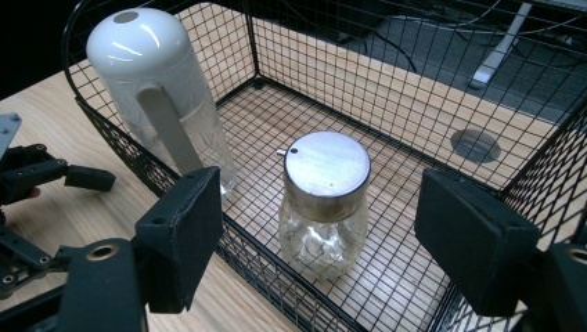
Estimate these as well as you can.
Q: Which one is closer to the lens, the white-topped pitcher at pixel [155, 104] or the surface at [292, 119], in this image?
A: the white-topped pitcher at pixel [155, 104]
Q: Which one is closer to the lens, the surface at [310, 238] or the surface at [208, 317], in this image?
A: the surface at [310, 238]
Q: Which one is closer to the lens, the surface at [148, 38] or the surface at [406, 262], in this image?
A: the surface at [148, 38]
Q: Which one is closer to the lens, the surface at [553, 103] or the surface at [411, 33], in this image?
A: the surface at [553, 103]
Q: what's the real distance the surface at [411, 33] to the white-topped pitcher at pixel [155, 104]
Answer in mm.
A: approximately 1698 millimeters
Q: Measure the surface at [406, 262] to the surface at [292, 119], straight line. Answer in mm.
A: approximately 199 millimeters
